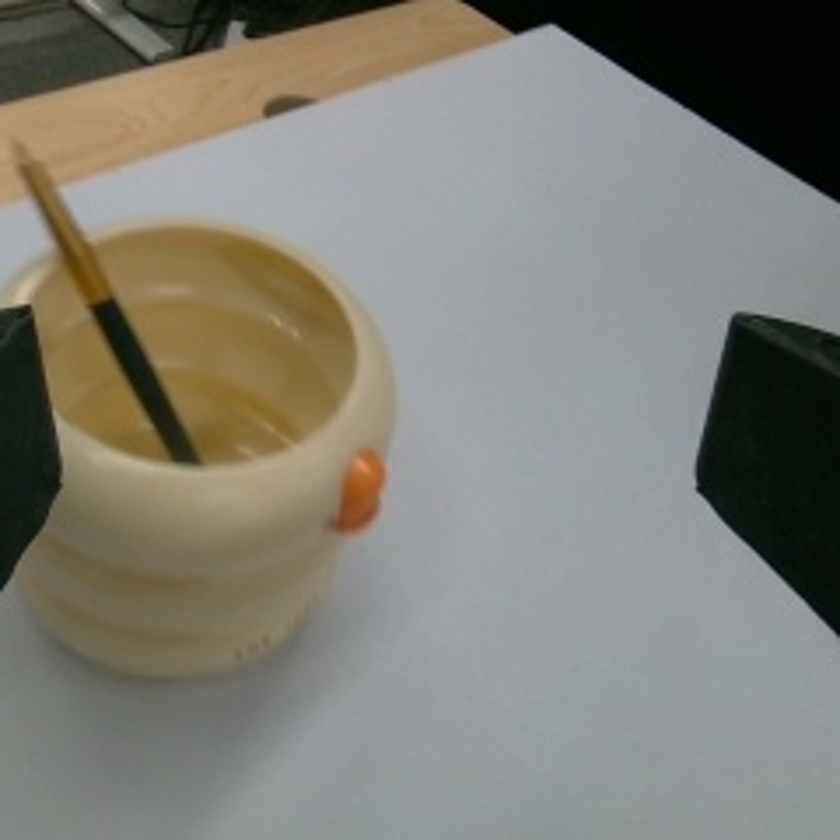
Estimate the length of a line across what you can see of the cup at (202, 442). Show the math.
Real span ≈ 12.3 cm
Edges: (191, 223), (214, 670)
Span in pixels = √((214 − 191)² + (670 − 223)²) = 448 px
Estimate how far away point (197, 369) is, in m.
0.234
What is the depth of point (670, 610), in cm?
27.8
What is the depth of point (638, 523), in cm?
30.0
